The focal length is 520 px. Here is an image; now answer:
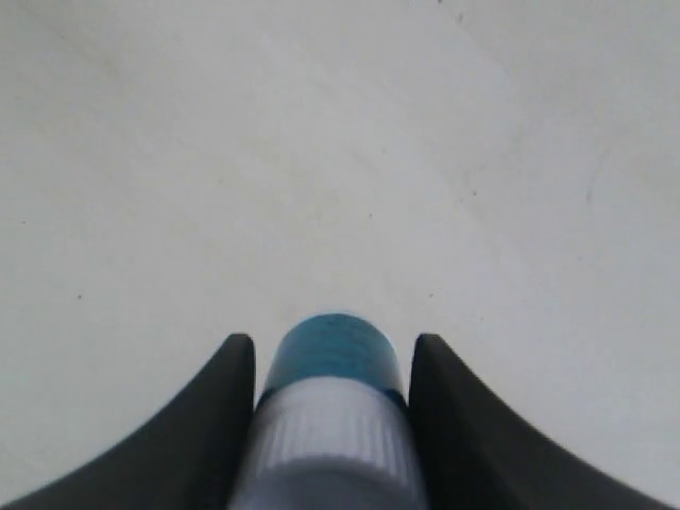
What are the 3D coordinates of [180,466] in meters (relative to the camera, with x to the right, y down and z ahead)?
(-0.020, 0.030, 0.067)

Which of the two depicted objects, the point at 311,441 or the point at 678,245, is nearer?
the point at 311,441

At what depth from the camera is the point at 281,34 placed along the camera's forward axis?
214mm

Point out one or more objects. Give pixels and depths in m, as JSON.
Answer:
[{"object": "bottle", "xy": [332, 408], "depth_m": 0.086}]

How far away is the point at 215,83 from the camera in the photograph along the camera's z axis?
21.7 centimetres

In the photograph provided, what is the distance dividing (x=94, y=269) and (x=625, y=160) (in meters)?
0.23

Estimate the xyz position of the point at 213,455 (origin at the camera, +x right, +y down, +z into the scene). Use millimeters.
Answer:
(-18, 32, 76)

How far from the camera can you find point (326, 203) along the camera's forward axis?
220mm

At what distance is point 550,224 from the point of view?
21.6cm

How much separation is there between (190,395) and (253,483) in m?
0.02

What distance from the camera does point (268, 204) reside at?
221mm

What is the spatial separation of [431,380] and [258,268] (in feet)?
0.45

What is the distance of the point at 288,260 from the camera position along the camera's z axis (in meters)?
0.22

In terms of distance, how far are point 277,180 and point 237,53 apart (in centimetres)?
5.4

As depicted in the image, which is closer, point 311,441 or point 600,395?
point 311,441

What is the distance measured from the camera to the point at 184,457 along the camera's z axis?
0.07 metres

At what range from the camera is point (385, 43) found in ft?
0.70
